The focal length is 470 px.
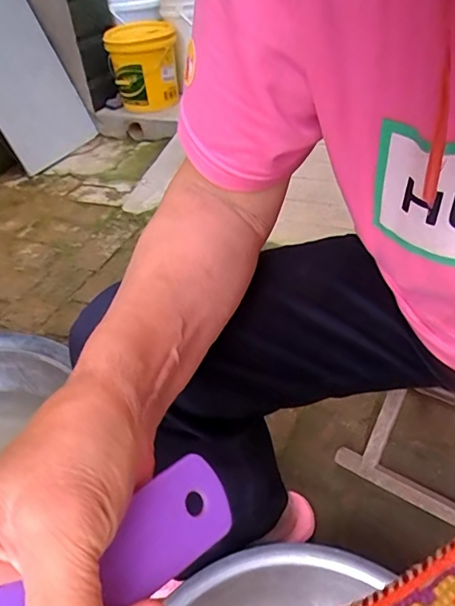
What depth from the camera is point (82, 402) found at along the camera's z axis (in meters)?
0.179

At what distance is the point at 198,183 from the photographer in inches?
13.63

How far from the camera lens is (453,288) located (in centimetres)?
32.0

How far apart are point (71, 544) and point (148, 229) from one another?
22.2 cm

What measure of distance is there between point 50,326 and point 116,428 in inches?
35.31

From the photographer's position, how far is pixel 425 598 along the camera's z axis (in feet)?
0.551

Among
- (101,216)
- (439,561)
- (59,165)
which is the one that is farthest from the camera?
(59,165)

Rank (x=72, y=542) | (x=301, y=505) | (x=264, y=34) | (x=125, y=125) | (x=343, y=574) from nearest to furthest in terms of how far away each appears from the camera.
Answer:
1. (x=72, y=542)
2. (x=264, y=34)
3. (x=343, y=574)
4. (x=301, y=505)
5. (x=125, y=125)

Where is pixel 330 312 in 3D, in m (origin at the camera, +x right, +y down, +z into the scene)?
(0.090, 0.008, 0.413)

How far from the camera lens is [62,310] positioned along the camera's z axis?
1.042 meters

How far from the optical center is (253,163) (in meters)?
0.306

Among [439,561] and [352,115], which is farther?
[352,115]

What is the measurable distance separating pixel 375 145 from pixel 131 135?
5.009ft

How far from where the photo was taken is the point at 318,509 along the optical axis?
676mm

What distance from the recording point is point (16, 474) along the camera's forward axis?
0.507 feet

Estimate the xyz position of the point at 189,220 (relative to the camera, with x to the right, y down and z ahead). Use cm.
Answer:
(-2.6, -5.6, 32.3)

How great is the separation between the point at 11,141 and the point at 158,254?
60.42 inches

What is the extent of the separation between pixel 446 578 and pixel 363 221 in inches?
9.09

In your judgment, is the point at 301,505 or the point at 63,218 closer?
the point at 301,505

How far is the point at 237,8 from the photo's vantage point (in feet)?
0.810

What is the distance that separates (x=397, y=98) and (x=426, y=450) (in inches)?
24.16

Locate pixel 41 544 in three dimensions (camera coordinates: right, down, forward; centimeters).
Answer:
(-5.5, 7.1, 14.0)

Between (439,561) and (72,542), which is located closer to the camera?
(72,542)
